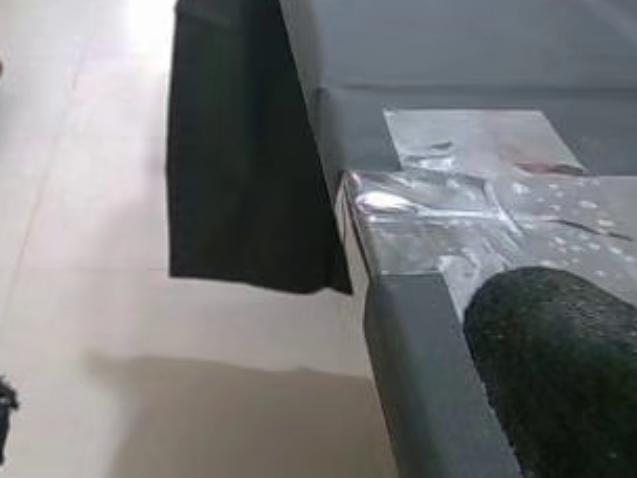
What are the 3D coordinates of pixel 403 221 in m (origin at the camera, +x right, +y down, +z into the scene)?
(0.025, -0.005, 0.261)

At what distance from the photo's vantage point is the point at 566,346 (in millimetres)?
86

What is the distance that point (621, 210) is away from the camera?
267mm

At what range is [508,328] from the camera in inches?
3.79

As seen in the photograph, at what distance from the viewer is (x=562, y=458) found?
85mm

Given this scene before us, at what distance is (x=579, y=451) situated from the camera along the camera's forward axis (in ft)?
0.268

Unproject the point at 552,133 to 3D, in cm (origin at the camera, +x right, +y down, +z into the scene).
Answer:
(8.0, -3.6, 31.2)

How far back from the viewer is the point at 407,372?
0.214 meters

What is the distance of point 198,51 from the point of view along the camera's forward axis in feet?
2.895

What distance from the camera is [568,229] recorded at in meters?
0.256

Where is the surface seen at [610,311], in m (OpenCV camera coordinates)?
(0.030, 0.008, 0.091)

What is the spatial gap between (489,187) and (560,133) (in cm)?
5.3

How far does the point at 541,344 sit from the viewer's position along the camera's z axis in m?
0.089
